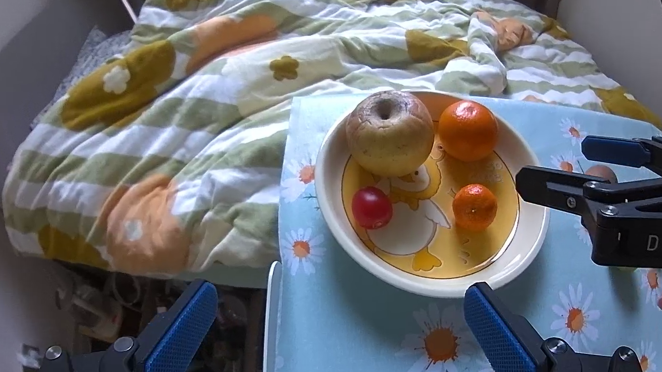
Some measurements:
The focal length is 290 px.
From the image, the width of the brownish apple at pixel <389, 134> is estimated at 3 in.
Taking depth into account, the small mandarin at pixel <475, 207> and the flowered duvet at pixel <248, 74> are 22 in apart.
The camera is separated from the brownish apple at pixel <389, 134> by 8 in.
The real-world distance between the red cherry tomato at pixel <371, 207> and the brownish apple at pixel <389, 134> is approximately 2 in.
